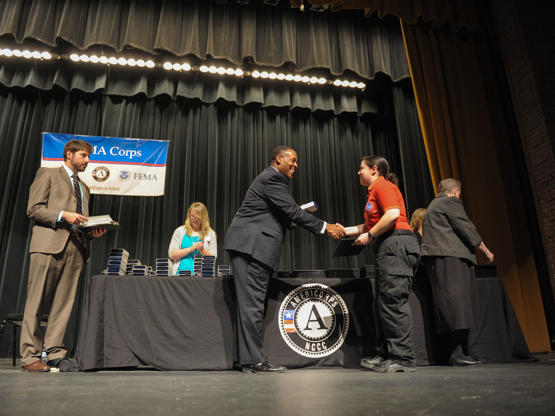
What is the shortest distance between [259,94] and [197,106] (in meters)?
1.13

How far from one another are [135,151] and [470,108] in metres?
5.15

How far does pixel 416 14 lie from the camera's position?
5929mm

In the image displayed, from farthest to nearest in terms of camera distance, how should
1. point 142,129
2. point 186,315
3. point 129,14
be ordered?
1. point 142,129
2. point 129,14
3. point 186,315

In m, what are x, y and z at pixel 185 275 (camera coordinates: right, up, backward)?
(-0.71, -0.52, -3.05)

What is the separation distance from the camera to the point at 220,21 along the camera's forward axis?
5982 millimetres

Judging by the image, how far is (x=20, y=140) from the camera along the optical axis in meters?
6.21

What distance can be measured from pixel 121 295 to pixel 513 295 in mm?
4908

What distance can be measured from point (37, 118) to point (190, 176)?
2618 millimetres

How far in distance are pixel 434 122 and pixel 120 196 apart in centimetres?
504

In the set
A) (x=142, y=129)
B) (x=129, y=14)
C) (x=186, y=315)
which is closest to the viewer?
(x=186, y=315)

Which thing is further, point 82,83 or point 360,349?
point 82,83

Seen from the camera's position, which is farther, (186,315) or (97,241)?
(97,241)

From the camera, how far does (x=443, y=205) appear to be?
10.1 feet

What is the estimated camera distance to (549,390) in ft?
4.35

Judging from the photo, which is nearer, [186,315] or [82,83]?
[186,315]

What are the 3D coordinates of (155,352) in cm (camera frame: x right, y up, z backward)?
(-86, -103, -279)

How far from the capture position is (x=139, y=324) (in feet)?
9.28

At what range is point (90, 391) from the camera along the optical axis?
1448 millimetres

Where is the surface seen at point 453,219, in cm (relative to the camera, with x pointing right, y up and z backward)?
(134, -9, -302)

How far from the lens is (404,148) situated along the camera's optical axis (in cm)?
643

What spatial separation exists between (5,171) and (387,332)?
6.19m

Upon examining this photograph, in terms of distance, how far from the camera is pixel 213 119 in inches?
273
